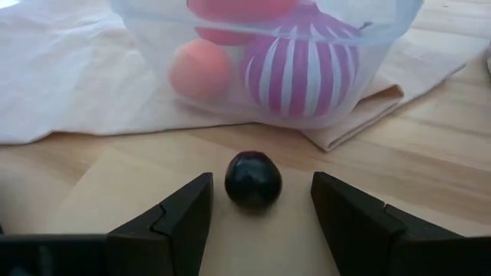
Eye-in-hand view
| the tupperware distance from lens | 9.9 centimeters |
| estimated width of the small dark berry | 2.2 centimeters |
